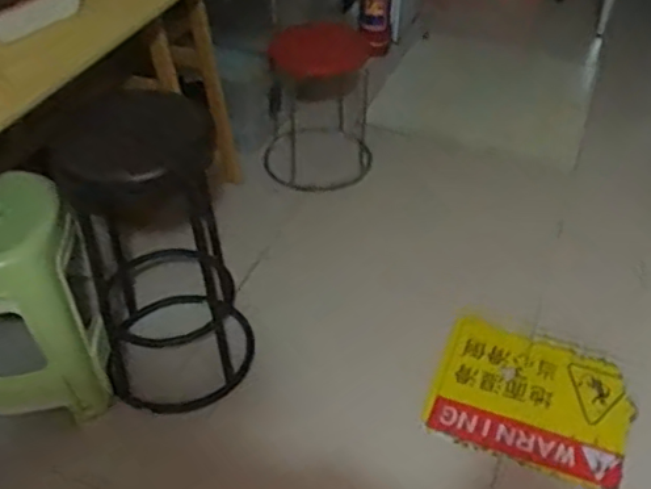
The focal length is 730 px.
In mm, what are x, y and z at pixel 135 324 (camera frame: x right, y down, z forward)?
(-535, 224, 2085)

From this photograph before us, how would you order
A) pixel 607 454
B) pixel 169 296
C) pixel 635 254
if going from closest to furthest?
1. pixel 607 454
2. pixel 169 296
3. pixel 635 254

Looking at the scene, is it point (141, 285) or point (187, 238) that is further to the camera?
point (187, 238)

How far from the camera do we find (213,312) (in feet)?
6.938

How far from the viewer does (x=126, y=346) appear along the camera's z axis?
6.377 ft

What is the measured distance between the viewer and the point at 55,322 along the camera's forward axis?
1.650 metres

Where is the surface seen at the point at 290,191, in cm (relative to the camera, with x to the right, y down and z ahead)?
(-11.5, -17.6, 242.8)

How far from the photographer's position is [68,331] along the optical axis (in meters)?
1.666

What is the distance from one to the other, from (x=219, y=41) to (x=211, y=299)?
76.2 centimetres

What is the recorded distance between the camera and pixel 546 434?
5.629 ft

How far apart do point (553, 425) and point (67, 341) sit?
1.156 meters

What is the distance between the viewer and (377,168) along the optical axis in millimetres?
2548

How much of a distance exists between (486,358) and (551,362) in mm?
169

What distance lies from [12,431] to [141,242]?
0.884m

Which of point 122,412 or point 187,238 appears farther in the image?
point 187,238

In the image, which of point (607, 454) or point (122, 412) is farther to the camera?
point (122, 412)

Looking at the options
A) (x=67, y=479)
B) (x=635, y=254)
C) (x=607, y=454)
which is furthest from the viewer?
(x=635, y=254)

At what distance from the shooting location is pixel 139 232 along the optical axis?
8.084 ft

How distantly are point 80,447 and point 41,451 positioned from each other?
9.1cm

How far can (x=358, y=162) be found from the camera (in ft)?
8.273

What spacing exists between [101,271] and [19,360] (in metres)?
0.325

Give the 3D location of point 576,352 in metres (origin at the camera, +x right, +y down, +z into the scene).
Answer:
(0.662, 0.285, 1.908)

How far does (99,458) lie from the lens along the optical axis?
185.4 cm
